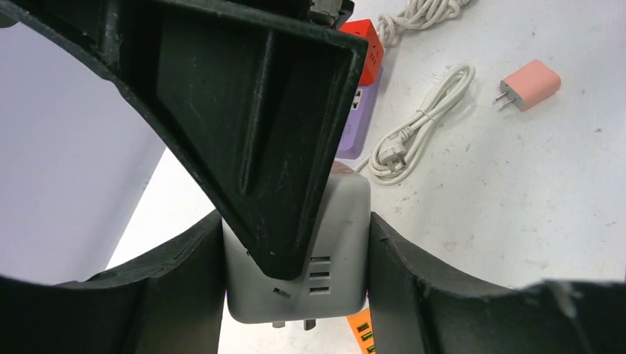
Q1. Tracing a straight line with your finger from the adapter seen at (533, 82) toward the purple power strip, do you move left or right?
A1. left

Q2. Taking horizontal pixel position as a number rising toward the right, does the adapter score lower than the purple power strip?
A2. no

